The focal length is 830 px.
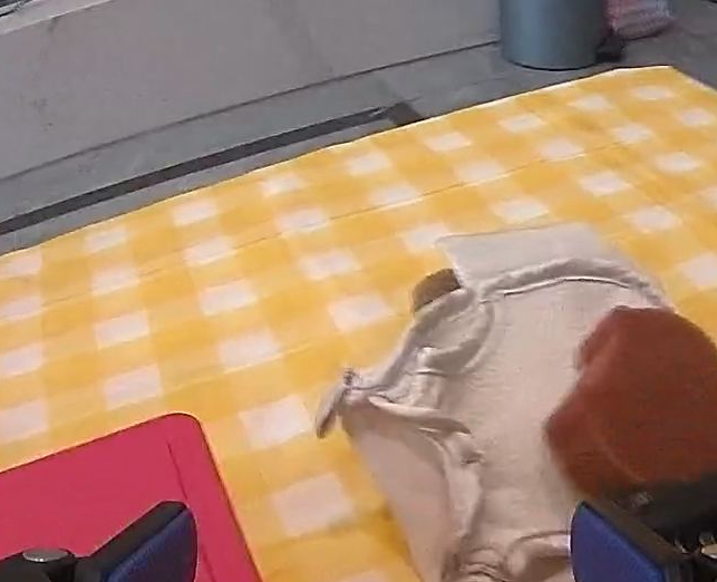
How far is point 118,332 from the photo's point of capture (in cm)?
46.6

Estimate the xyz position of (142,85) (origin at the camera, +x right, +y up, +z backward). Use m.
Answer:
(-0.437, 0.416, -1.625)

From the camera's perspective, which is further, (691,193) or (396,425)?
(691,193)

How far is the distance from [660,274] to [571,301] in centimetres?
13.5

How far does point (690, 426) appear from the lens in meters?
0.268

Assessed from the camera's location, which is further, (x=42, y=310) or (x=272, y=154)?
(x=272, y=154)

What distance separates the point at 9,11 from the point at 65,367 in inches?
55.36

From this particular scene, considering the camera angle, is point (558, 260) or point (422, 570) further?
point (558, 260)

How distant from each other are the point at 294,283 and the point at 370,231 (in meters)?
0.066

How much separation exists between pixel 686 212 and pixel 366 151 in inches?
9.26

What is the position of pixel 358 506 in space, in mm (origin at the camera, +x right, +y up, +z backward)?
(0, -91, -348)

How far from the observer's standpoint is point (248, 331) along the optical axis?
45.3 cm

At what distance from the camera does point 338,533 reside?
0.337 m

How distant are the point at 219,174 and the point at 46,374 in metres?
1.043

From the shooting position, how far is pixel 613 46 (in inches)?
68.48

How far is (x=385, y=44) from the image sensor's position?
176.5cm

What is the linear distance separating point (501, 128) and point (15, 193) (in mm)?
1200

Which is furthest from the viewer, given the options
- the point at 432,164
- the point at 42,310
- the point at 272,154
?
the point at 272,154

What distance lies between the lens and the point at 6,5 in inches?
64.10

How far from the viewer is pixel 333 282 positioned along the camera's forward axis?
1.567 ft

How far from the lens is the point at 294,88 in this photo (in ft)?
5.754

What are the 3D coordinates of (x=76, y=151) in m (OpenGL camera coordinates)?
(-0.579, 0.289, -1.641)

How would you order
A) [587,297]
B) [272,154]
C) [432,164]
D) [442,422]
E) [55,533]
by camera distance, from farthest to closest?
[272,154] → [432,164] → [587,297] → [442,422] → [55,533]
